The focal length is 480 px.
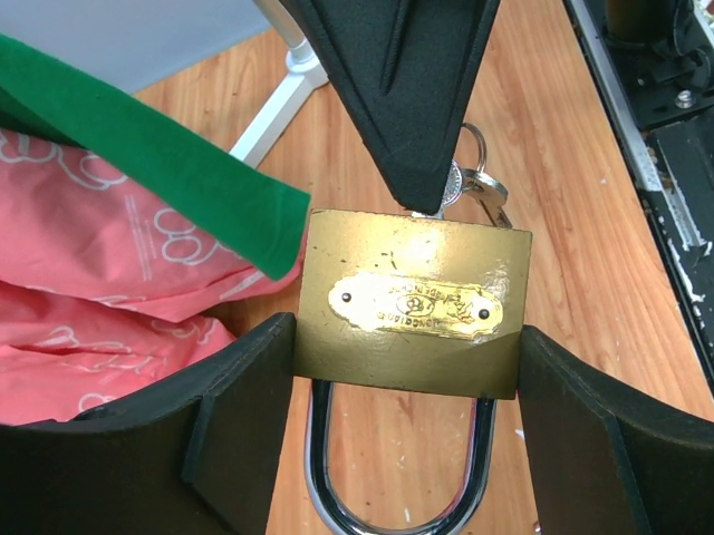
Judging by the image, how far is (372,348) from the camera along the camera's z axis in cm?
13.7

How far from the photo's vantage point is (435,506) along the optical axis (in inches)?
12.84

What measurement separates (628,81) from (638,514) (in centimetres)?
40.4

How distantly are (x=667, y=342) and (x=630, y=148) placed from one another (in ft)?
0.51

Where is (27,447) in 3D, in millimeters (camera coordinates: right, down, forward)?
(-31, 17, 48)

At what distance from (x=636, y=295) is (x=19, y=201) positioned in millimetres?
364

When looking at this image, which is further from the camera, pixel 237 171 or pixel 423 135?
pixel 237 171

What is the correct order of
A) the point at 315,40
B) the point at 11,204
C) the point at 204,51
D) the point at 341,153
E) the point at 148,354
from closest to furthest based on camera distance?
the point at 315,40 → the point at 11,204 → the point at 148,354 → the point at 341,153 → the point at 204,51

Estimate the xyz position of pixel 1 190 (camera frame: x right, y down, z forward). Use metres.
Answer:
(-0.164, -0.036, 0.242)

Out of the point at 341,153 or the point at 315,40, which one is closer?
the point at 315,40

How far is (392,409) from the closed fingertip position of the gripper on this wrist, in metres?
0.24

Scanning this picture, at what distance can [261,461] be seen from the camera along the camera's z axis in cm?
11.5

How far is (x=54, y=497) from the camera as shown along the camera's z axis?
0.06 m

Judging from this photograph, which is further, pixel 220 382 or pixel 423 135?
pixel 423 135

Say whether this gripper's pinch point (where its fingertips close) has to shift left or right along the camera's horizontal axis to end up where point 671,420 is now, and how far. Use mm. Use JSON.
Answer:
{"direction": "right", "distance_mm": 34}

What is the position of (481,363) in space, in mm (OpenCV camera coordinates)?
(35, 27, 133)

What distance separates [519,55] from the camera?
1.441 feet

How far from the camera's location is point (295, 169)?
1.697 ft

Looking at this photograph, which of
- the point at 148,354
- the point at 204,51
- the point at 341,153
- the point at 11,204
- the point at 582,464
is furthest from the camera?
the point at 204,51

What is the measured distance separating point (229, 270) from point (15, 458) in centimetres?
29.5

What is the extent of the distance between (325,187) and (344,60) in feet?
1.17

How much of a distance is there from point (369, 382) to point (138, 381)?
290 mm

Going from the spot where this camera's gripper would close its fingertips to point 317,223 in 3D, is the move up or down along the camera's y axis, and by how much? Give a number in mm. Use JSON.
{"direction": "up", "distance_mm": 33}

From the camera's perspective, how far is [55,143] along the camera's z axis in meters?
0.27

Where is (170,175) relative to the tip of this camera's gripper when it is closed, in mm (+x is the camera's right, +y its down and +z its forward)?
(-117, -70, 127)

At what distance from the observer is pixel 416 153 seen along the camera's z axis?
138 mm

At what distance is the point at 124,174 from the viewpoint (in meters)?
0.29
